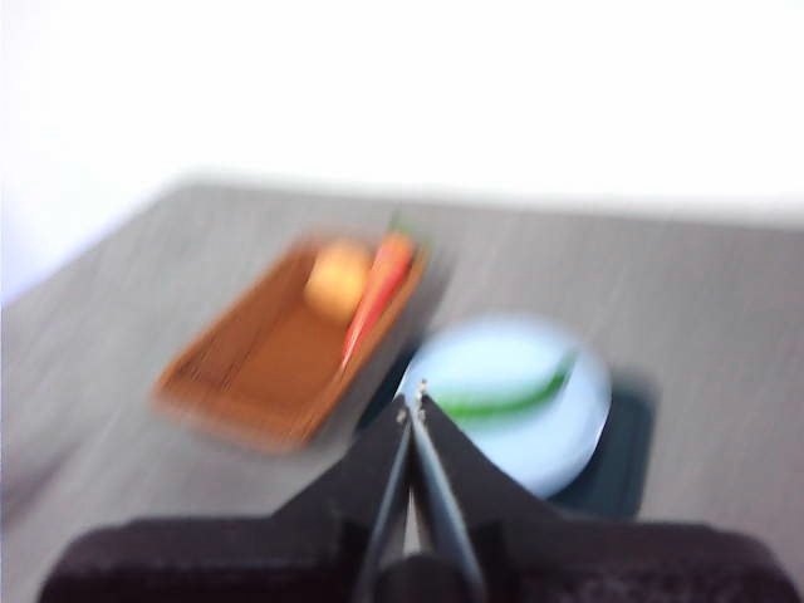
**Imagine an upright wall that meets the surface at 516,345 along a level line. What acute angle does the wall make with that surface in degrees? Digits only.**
61

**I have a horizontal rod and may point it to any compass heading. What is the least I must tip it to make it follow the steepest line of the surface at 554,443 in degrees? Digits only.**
8

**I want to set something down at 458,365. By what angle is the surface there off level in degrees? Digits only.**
28

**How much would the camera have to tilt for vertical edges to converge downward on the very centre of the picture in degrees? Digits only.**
51

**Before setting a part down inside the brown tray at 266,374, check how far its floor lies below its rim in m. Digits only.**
0.053

